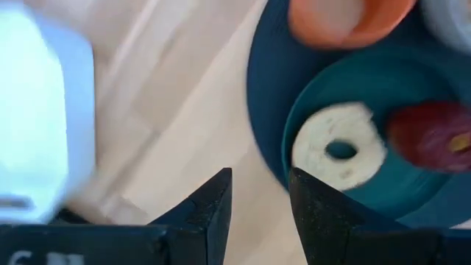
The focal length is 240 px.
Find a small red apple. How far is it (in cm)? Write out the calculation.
Position in the image: (429, 126)
Opposite edges: (429, 101), (429, 168)
Apparent span = 168 - 101 = 67 px
Actual span ≈ 6.3 cm
Depth = focal length · actual span / apparent span = 240 · 6.3 / 67 = 22.6 cm
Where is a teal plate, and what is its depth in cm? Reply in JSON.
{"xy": [390, 78], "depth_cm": 26.1}
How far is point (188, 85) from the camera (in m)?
0.279
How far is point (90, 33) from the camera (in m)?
0.267
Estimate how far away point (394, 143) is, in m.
0.248
